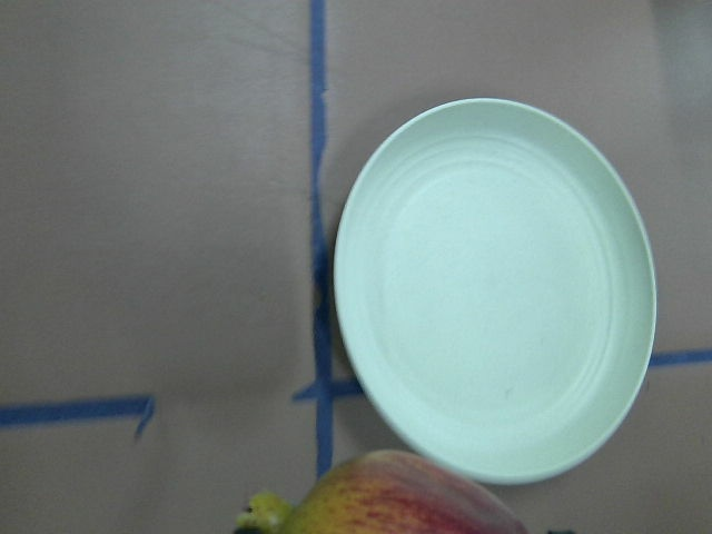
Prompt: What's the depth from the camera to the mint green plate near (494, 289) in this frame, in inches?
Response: 13

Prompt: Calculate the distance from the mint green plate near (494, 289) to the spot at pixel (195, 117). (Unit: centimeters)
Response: 21

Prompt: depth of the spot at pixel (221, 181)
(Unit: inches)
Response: 12

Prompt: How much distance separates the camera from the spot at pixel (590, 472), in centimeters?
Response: 34

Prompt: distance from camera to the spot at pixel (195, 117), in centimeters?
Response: 29

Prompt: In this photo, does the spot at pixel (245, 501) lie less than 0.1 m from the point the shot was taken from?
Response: no

